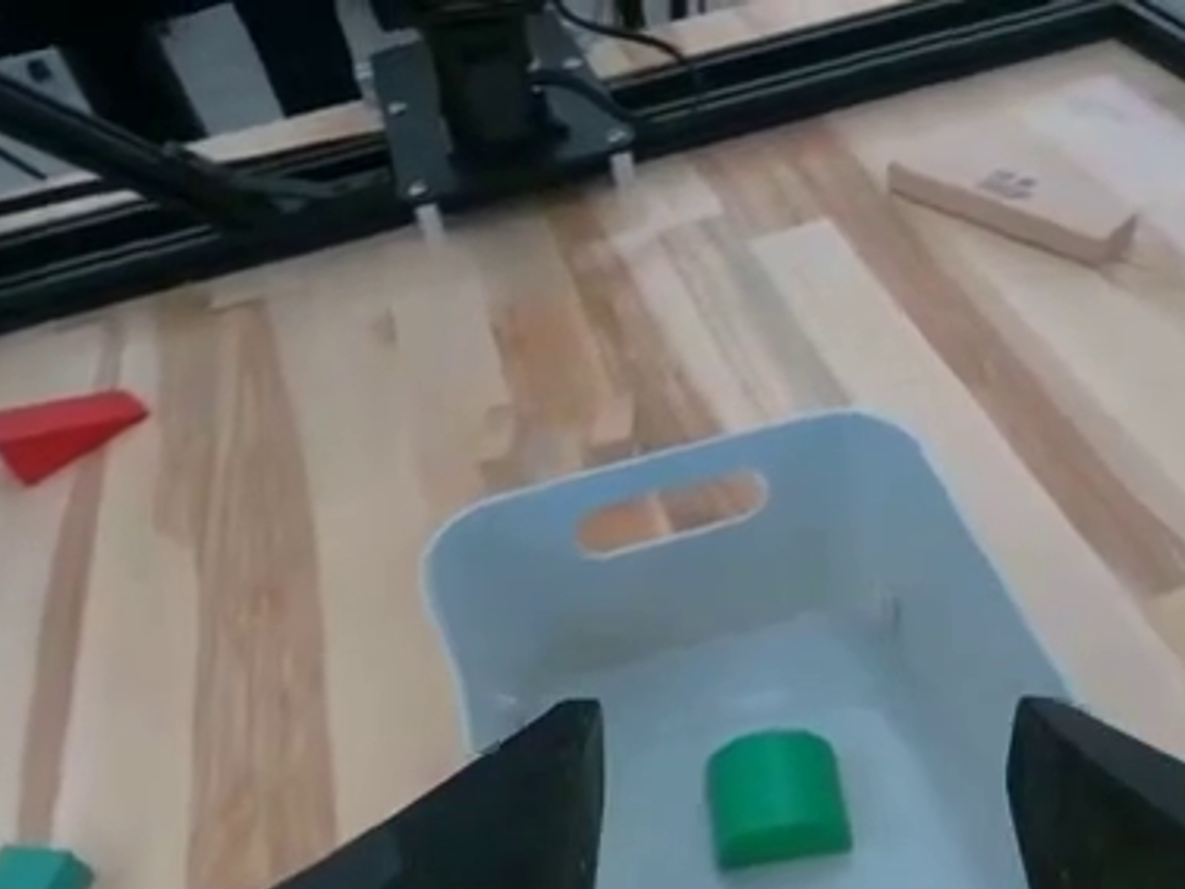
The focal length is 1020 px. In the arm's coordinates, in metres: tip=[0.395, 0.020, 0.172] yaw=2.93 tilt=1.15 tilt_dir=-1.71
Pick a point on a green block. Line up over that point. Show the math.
Green block: pixel (777, 796)
Going straight down, the gripper lands: below the picture
Offset right in the picture ≈ -0.016 m
Offset up in the picture ≈ 0.087 m
Picture right, in the arm's axes = (cos(yaw), sin(yaw)) = (cos(2.93), sin(2.93)) = (-0.978, 0.210)
Picture up, in the arm's axes = (-sin(yaw), cos(yaw)) = (-0.210, -0.978)
Move = offset right × picture right + offset up × picture up = -0.016 × (-0.978, 0.210) + 0.087 × (-0.210, -0.978) = (-0.003, -0.088) m
New position = tip + move = (0.395, 0.020) + (-0.003, -0.088) = (0.392, -0.068) m
Distance to move = √((-0.003)² + (-0.088)²) = 0.088 m
Lined up before the move (within 0.02 m)? 0.088 ≥ 0.02, so no
